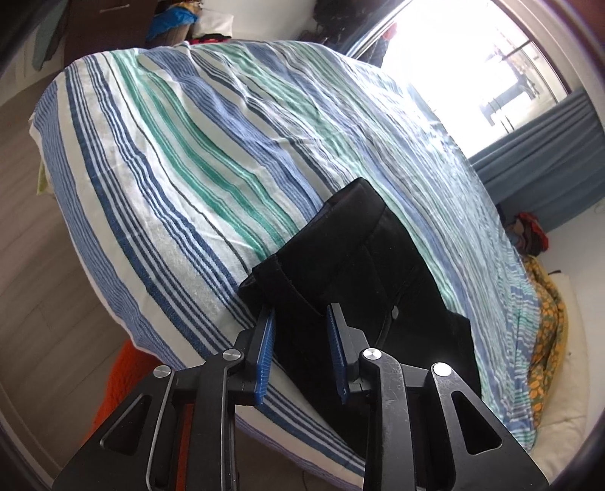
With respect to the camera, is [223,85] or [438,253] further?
[438,253]

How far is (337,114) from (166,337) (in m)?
0.346

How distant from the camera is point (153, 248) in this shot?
0.349 feet

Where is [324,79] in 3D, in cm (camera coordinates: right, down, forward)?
(4.6, -31.5, 34.5)

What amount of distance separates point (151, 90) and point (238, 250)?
192 mm

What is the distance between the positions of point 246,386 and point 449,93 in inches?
110.75

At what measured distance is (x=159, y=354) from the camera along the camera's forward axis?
104 millimetres

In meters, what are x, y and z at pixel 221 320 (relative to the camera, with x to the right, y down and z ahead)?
(-0.041, 0.036, 0.113)

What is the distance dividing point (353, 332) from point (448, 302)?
0.929 ft

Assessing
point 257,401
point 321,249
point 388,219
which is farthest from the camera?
point 388,219

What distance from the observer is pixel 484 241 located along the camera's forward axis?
0.708 m

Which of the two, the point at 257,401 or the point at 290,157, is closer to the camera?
the point at 257,401

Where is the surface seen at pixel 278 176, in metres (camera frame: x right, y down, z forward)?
(-0.017, -0.062, 0.187)

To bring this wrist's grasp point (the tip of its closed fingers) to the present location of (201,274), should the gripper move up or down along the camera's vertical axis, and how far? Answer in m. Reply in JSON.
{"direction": "up", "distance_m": 0.022}

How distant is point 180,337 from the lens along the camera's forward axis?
0.337 feet

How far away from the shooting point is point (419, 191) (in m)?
0.367

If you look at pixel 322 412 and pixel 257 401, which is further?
pixel 322 412

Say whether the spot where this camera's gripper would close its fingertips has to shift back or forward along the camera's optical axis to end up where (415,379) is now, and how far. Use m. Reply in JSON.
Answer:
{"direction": "back", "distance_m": 0.064}

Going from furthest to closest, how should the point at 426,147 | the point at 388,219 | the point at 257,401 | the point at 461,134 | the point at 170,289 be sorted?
1. the point at 461,134
2. the point at 426,147
3. the point at 388,219
4. the point at 170,289
5. the point at 257,401

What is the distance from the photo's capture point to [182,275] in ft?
0.359

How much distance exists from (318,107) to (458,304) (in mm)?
377

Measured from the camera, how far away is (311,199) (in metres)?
0.198

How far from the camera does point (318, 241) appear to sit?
13.9cm

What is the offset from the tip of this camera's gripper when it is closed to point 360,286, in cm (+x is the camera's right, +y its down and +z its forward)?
(4.0, -1.2, 1.5)

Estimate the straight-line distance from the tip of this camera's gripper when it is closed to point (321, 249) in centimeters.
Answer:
3.8

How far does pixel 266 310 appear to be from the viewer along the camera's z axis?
11.4cm

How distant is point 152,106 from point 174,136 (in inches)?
2.01
